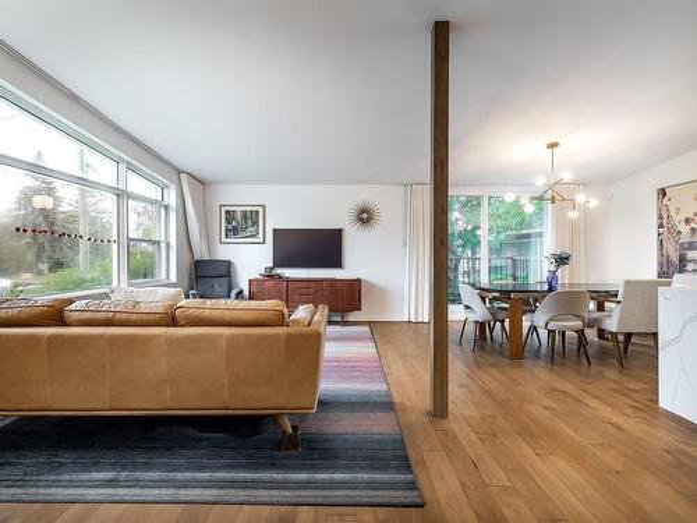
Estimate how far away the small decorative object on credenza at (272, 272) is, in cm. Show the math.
Edge pixels: (259, 274), (283, 275)
True span ≈ 38.4 cm
Span in the image = √((283 − 259)² + (275 − 274)²) = 24 px
Focal length ≈ 350 px
Distance from the camera = focal length × true span / span in the image = 350 × 38.4 / 24 = 560.0 cm
